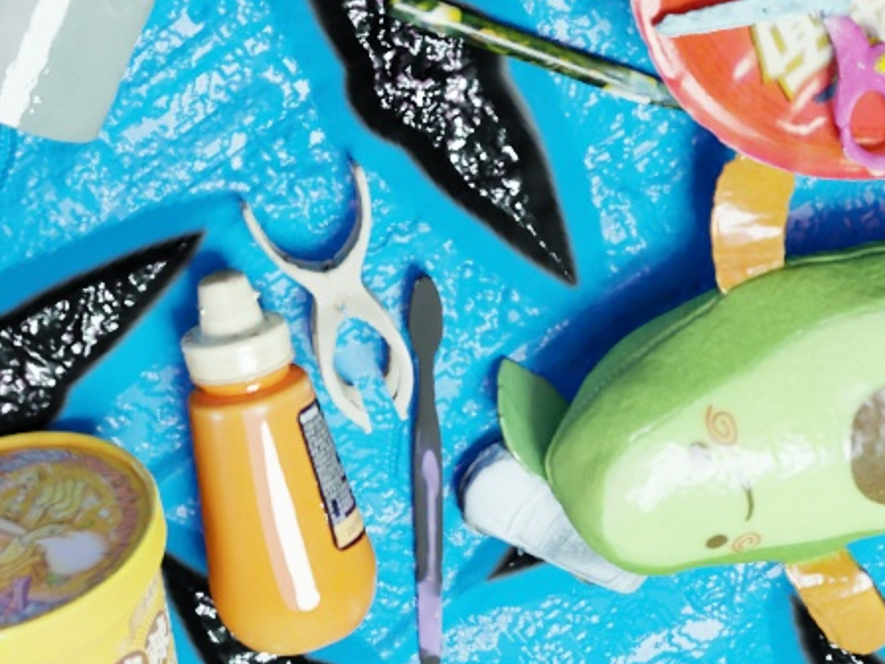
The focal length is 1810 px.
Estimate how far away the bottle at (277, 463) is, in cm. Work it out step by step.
Edges: (238, 271), (284, 656)
Actual span ≈ 14.9 cm
Span in pixels = √((284 − 238)² + (656 − 271)²) = 388 px
Distance from the camera = focal length × actual span / span in pixels = 1810 × 14.9 / 388 = 69.5 cm
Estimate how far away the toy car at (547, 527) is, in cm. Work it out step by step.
Edges: (474, 459), (633, 591)
Actual span ≈ 8.5 cm
Span in pixels = √((633 − 474)² + (591 − 459)²) = 207 px
Distance from the camera = focal length × actual span / span in pixels = 1810 × 8.5 / 207 = 74.3 cm
